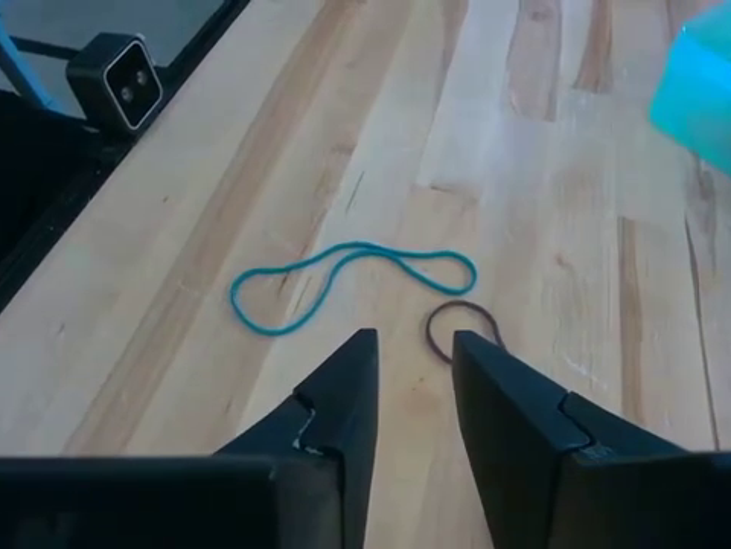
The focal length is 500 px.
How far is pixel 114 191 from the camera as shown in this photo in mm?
308

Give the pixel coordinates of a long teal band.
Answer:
(328, 276)

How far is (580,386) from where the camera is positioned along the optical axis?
245 mm

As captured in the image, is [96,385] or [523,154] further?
[523,154]

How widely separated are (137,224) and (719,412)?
32.9 centimetres

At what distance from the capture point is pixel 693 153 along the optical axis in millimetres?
345

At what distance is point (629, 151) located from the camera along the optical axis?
0.34 m

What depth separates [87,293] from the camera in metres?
0.27

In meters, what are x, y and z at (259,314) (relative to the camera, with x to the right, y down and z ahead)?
(-0.055, 0.021, 0.263)

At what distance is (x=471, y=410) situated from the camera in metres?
0.09

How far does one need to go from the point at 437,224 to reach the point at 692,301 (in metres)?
0.15

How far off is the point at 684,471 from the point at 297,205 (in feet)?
0.92

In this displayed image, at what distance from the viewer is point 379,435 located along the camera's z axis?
0.23 m

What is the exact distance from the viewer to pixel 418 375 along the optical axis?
24.6 centimetres

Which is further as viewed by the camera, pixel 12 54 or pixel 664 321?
pixel 12 54

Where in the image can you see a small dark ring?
(457, 304)

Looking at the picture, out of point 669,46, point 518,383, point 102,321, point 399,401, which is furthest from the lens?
point 669,46

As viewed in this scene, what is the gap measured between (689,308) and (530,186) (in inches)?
4.63

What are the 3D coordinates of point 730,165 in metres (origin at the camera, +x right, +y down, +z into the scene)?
(0.251, -0.075, 0.330)
